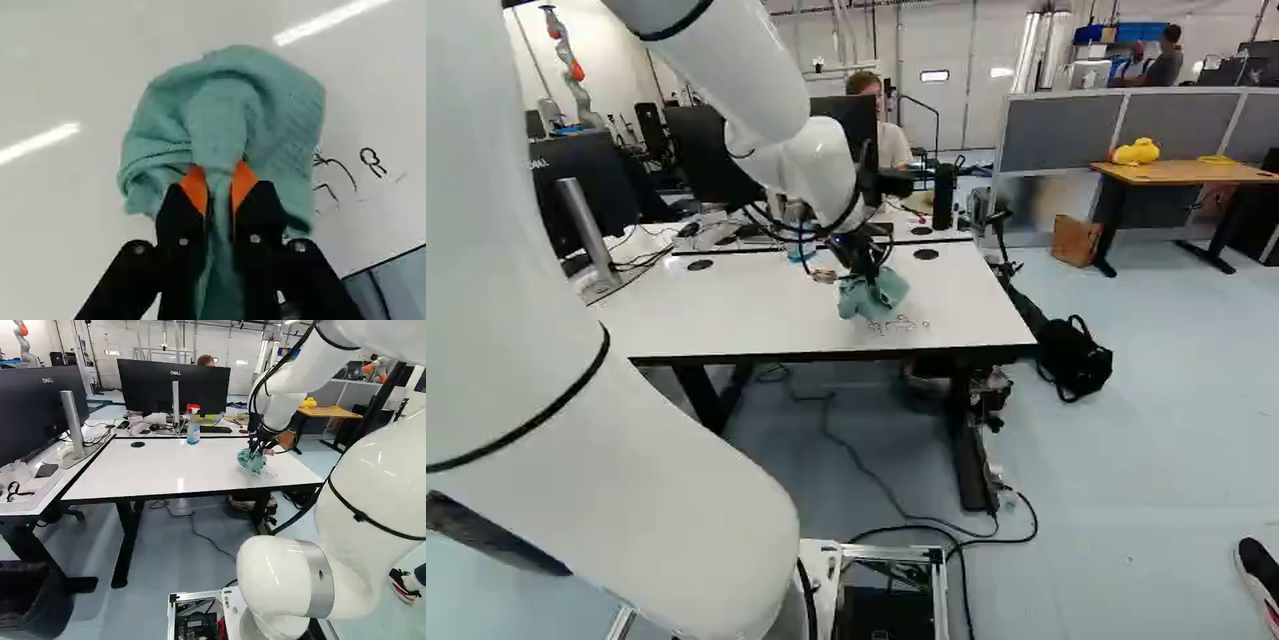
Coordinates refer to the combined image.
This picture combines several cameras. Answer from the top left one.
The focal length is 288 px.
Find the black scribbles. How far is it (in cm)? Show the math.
Location: (372, 162)
Endpoints: (361, 149), (386, 176)
Size in pixels = √((386 - 361)² + (176 - 149)²) = 37 px
Real size ≈ 3.5 cm
Distance = focal length · real size / size in pixels = 288 · 3.5 / 37 = 27.2 cm
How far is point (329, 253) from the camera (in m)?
0.269
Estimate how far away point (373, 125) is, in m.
0.288
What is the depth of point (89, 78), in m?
0.342
